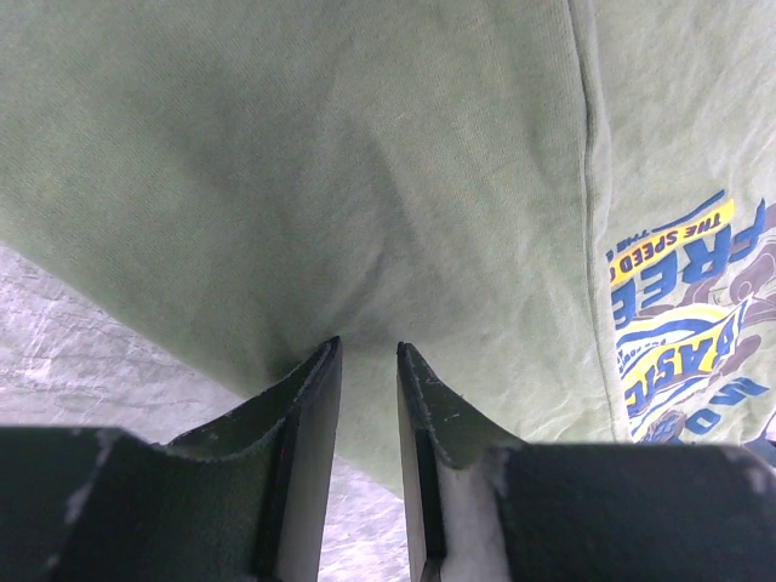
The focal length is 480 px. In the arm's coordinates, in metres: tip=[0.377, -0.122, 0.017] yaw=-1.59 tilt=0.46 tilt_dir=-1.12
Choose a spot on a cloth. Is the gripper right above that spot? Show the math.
Cloth: at (264, 178)
Going straight down, the gripper lands at: (360, 337)
Error right in the picture ≈ -0.021 m
Error up in the picture ≈ 0.058 m
Picture right, in the arm's axes = (cos(yaw), sin(yaw)) = (cos(-1.59), sin(-1.59)) = (-0.019, -1.000)
Picture up, in the arm's axes = (-sin(yaw), cos(yaw)) = (1.000, -0.019)
Move = error right × picture right + error up × picture up = -0.021 × (-0.019, -1.000) + 0.058 × (1.000, -0.019) = (0.058, 0.020) m
Goal = tip + move = (0.377, -0.122) + (0.058, 0.020) = (0.435, -0.102) m
Length of the move = √(0.058² + 0.020²) = 0.061 m
Lined up (within 0.02 m)? 0.061 ≥ 0.02, so no
